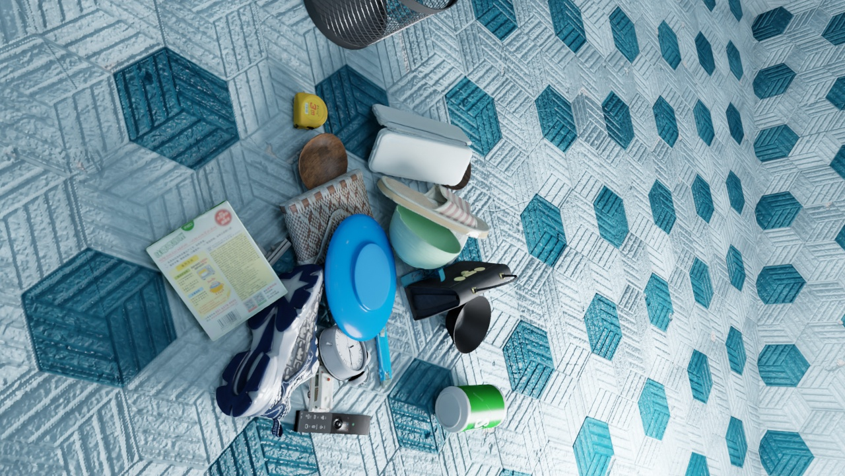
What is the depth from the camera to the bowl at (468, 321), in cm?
124.8
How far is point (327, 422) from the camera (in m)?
1.028
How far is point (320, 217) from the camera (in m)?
1.039
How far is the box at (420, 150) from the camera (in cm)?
121.9
